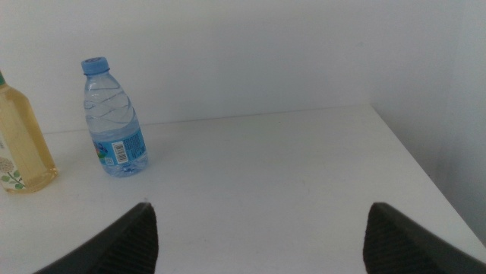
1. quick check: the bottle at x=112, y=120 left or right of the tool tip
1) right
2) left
2)
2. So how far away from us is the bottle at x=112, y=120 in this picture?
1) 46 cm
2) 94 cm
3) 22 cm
1)
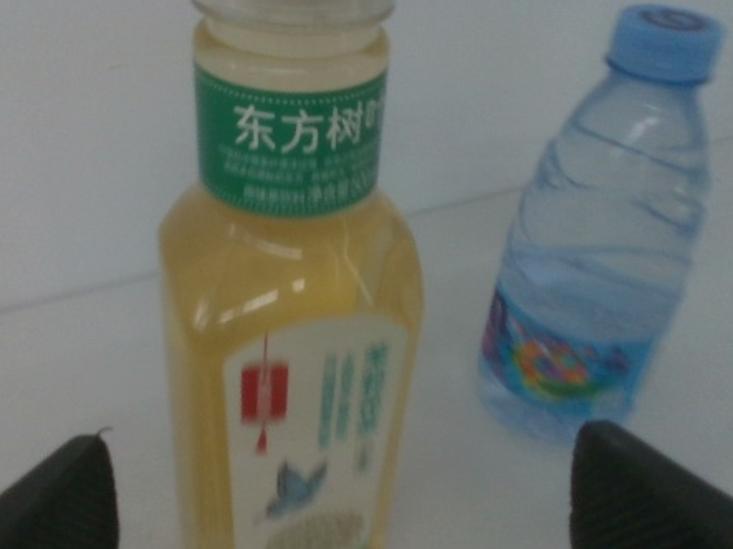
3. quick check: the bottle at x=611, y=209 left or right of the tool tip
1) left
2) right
2)
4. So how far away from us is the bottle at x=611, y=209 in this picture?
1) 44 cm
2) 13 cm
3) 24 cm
3)
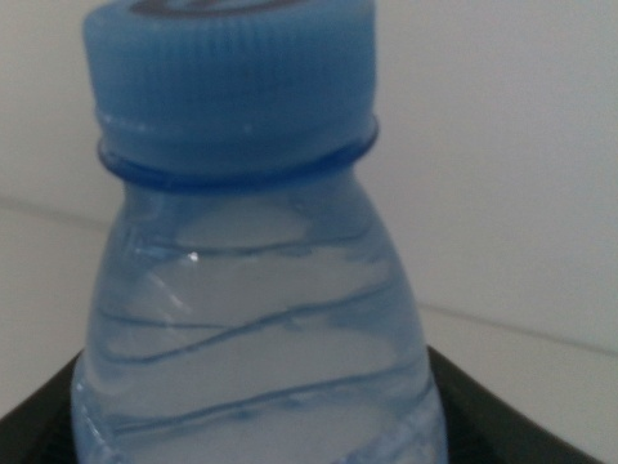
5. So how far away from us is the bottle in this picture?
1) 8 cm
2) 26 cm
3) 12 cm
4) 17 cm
2)
